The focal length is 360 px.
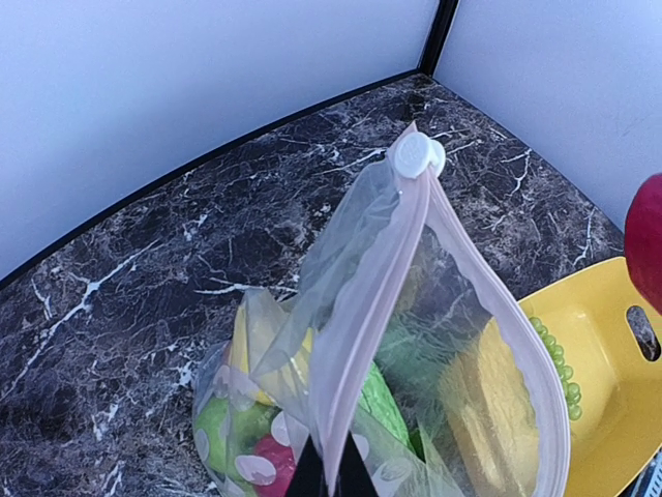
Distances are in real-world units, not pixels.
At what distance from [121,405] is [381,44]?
27.89 inches

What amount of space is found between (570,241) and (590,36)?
39.0cm

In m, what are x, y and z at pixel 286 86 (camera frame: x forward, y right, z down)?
(0.529, -0.058, -0.263)

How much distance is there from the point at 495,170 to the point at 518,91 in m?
0.238

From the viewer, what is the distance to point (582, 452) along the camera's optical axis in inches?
11.62

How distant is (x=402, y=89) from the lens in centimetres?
65.3

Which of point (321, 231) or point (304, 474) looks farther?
point (321, 231)

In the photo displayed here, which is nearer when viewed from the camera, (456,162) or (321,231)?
(321,231)

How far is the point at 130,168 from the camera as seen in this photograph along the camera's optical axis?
42.7cm

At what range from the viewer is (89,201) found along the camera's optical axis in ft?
1.337

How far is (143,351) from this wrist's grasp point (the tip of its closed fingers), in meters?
0.307

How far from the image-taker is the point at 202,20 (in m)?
0.349

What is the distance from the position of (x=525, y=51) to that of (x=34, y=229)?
0.892 metres

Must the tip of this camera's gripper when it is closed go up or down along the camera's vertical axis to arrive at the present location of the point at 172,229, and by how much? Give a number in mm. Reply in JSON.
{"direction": "up", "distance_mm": 80}

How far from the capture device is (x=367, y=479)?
0.064m

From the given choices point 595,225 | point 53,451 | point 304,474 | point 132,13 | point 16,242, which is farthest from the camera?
point 595,225

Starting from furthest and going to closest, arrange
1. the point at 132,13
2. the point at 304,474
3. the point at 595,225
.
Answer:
the point at 595,225 > the point at 132,13 > the point at 304,474

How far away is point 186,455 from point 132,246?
0.249 metres

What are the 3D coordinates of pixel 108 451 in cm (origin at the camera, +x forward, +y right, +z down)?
(26.7, -21.1, 19.8)

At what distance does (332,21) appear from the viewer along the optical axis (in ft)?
1.590

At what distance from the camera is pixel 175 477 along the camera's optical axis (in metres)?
0.267

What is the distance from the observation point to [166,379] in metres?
0.318

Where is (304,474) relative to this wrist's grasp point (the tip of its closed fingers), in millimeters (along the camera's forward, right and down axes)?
(-26, -6, -6)

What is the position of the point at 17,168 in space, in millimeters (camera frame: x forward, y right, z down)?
(295, -351, -94)

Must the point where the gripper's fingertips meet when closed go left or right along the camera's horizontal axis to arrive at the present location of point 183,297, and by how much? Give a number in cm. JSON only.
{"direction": "left", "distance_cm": 15.5}

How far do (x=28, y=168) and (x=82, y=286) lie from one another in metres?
0.157

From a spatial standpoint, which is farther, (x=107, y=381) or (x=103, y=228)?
(x=103, y=228)
